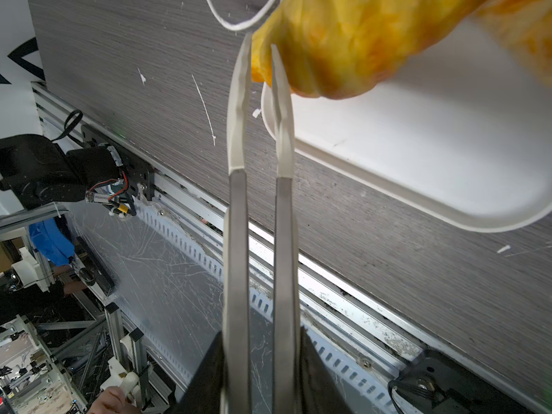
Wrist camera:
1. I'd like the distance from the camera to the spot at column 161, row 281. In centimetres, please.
46.1 cm
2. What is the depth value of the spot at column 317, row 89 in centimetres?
13.3 cm
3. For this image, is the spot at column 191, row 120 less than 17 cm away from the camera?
nope
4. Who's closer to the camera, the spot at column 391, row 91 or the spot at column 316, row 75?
the spot at column 316, row 75
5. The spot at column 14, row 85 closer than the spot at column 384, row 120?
nope
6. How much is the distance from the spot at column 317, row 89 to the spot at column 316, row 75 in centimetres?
0.7 cm
